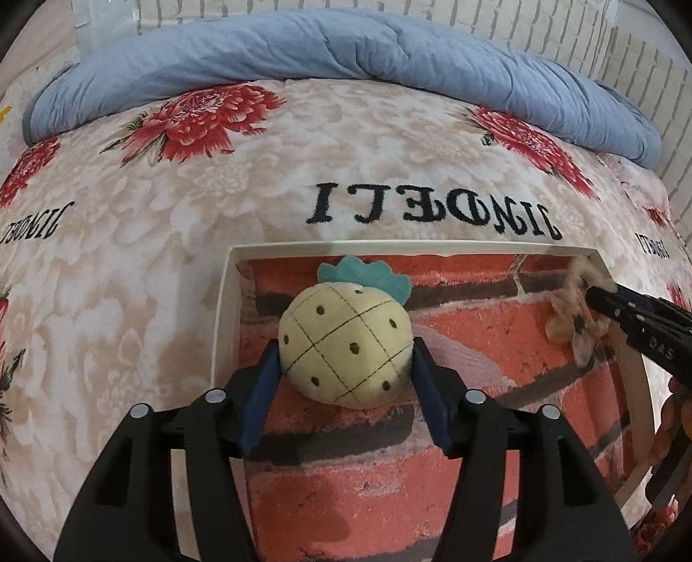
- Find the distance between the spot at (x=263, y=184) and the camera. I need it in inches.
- ~8.6in.
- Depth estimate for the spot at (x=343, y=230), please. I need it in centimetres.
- ~19.8cm.
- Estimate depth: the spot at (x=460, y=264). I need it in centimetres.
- ~18.1cm.
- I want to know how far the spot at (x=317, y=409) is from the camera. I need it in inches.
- ~5.1in.
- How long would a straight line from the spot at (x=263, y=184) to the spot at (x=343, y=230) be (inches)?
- ~3.4in.
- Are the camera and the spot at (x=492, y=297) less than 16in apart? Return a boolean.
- True
